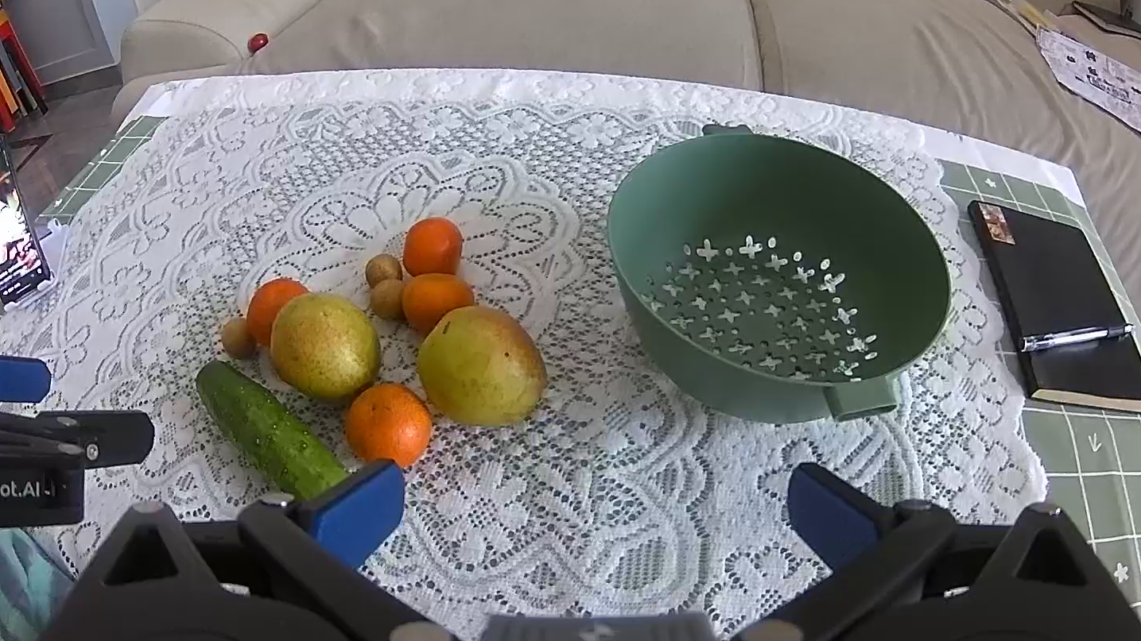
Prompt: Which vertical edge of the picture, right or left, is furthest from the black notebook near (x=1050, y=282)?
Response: Left

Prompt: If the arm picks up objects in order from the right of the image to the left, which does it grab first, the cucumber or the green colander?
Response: The green colander

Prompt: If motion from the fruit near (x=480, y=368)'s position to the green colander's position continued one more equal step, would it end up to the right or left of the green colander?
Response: Right

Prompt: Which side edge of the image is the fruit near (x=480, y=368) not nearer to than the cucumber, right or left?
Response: Left

